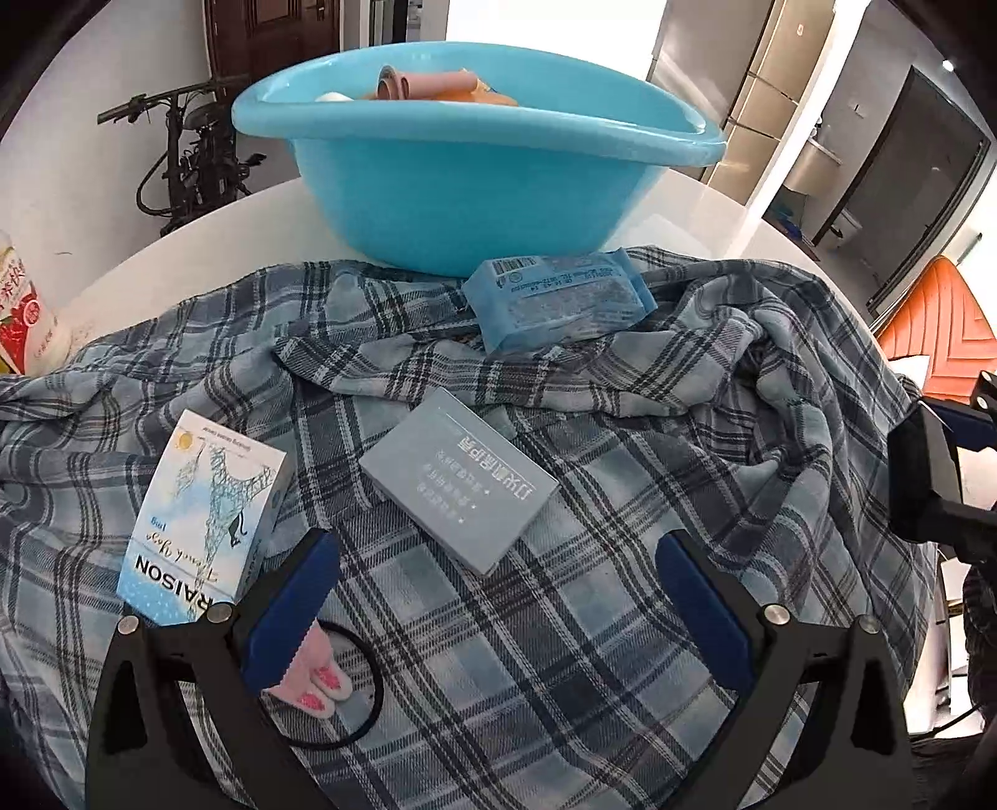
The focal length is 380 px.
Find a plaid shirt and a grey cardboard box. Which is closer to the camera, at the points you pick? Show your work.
Plaid shirt: at (739, 417), depth ≈ 19.1 cm
Grey cardboard box: at (458, 479), depth ≈ 14.1 cm
Comparison: 14.1 < 19.1
Closer to the camera: grey cardboard box
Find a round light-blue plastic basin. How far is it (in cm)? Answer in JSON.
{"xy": [430, 187], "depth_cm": 13.7}
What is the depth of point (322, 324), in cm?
17.7
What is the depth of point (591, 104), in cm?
24.7
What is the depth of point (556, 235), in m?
0.174
